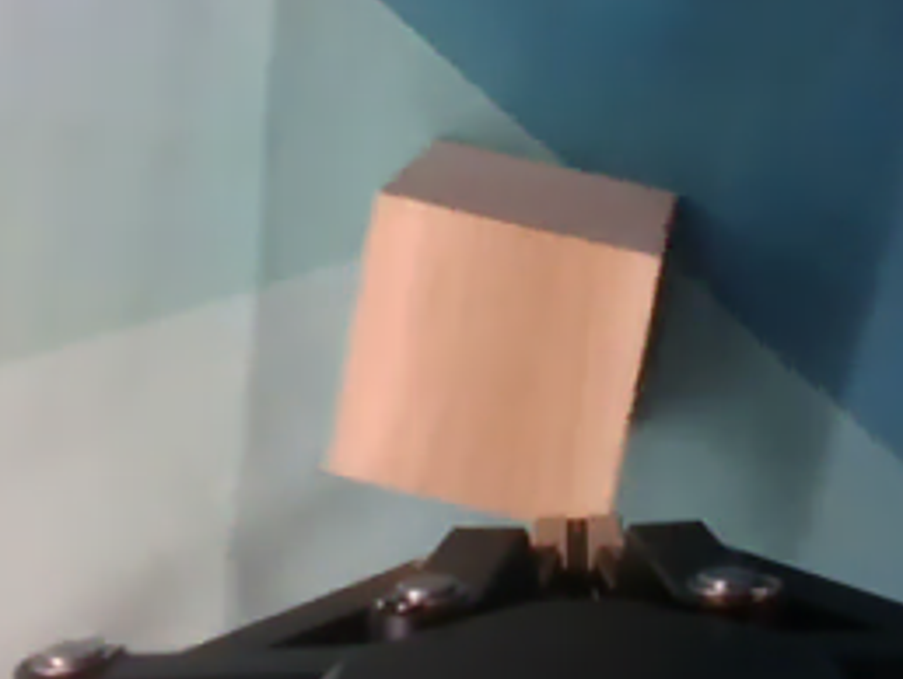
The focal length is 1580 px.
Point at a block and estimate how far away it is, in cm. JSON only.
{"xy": [512, 253], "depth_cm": 30.7}
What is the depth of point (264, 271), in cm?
37.2
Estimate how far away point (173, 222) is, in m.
0.373
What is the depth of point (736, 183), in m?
0.358
